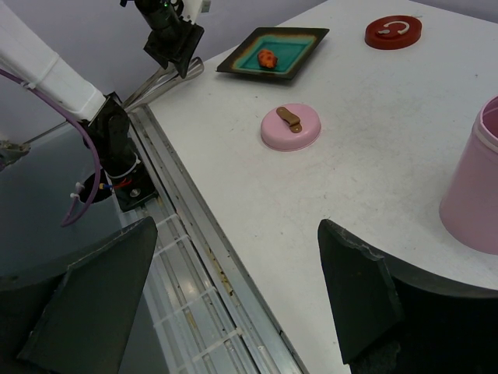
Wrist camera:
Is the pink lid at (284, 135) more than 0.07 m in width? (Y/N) Y
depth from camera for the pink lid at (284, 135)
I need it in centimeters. 52.6
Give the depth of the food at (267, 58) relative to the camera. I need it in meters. 0.695
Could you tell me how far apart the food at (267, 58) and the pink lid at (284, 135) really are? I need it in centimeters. 26.9
